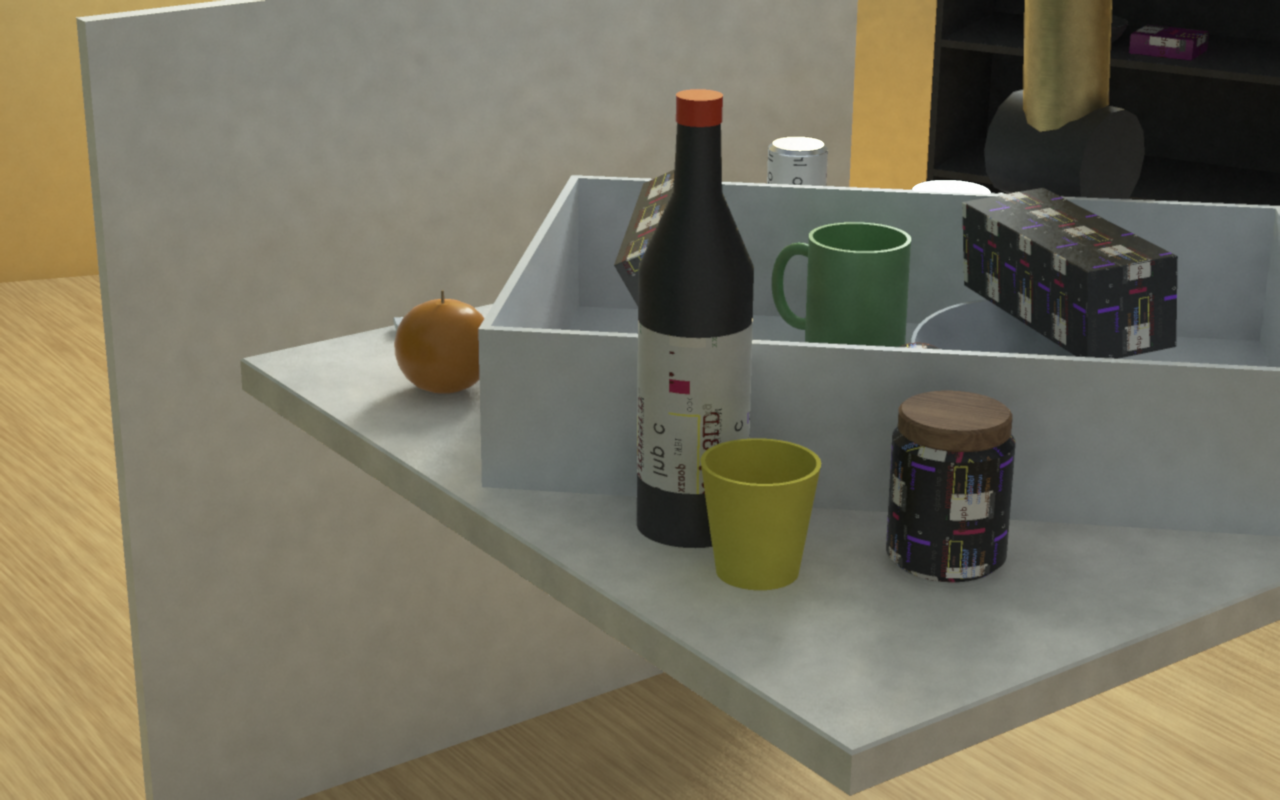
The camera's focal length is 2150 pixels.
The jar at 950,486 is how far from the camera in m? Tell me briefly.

The scene depth at the jar at 950,486 is 1.37 metres.

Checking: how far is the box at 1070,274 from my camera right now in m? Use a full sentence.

The range from the camera to the box at 1070,274 is 1.56 metres.

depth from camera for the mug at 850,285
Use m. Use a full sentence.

The mug at 850,285 lies at roughly 1.70 metres from the camera.

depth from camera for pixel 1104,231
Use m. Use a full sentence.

From the viewpoint of this photo, pixel 1104,231 is 1.62 metres away.

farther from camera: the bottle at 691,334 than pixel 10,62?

Nope

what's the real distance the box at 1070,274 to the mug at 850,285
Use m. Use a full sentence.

The estimated distance from the mug at 850,285 to the box at 1070,274 is 0.20 metres.

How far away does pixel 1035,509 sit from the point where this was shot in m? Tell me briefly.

Pixel 1035,509 sits 1.48 metres from the camera.

